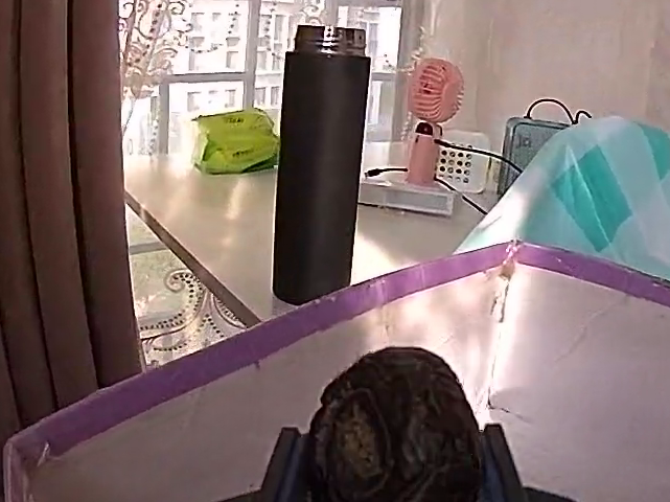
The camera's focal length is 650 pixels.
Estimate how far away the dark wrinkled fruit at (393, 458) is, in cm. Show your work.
Physical size ≈ 3.0 cm
Opposite edges: (310, 462), (480, 454)
Apparent size = √((480 − 310)² + (462 − 454)²) = 170 px
Depth = focal length × physical size ÷ apparent size = 650 × 3.0 ÷ 170 = 11.5 cm
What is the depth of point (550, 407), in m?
0.396
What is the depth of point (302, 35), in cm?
44.5
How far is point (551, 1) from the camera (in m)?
1.026
